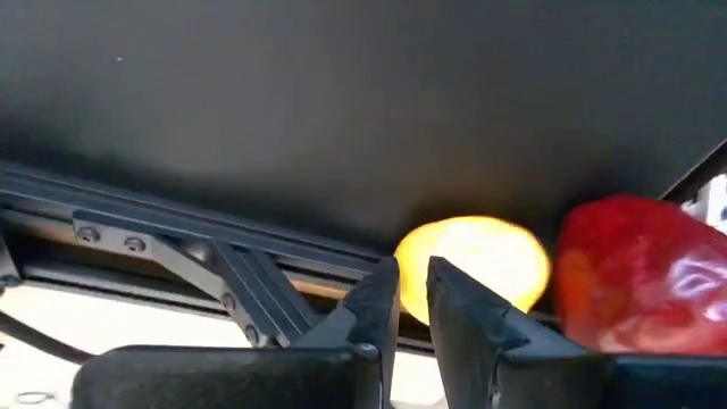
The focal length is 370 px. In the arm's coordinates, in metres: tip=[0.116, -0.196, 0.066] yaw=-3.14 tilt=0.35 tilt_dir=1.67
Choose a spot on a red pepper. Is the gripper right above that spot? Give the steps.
Red pepper: at (642, 256)
Where the gripper would land: (383, 145)
Error right in the picture ≈ 0.102 m
Error up in the picture ≈ -0.025 m
Picture right, in the arm's axes = (cos(yaw), sin(yaw)) = (cos(-3.14), sin(-3.14)) = (-1.000, -0.002)
Picture up, in the arm's axes = (-sin(yaw), cos(yaw)) = (0.002, -1.000)
Move = error right × picture right + error up × picture up = 0.102 × (-1.000, -0.002) + (-0.025) × (0.002, -1.000) = (-0.102, 0.025) m
New position = tip + move = (0.116, -0.196) + (-0.102, 0.025) = (0.014, -0.171) m
Length of the move = √((-0.102)² + 0.025²) = 0.105 m
Lined up (within 0.02 m)? 0.105 ≥ 0.02, so no
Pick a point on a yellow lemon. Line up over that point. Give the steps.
Yellow lemon: at (489, 245)
Where the gripper would land: (383, 145)
Error right in the picture ≈ 0.048 m
Error up in the picture ≈ -0.038 m
Picture right, in the arm's axes = (cos(yaw), sin(yaw)) = (cos(-3.14), sin(-3.14)) = (-1.000, -0.002)
Picture up, in the arm's axes = (-sin(yaw), cos(yaw)) = (0.002, -1.000)
Move = error right × picture right + error up × picture up = 0.048 × (-1.000, -0.002) + (-0.038) × (0.002, -1.000) = (-0.048, 0.038) m
New position = tip + move = (0.116, -0.196) + (-0.048, 0.038) = (0.068, -0.158) m
Length of the move = √((-0.048)² + 0.038²) = 0.061 m
Lined up before moving (within 0.02 m)? 0.061 ≥ 0.02, so no
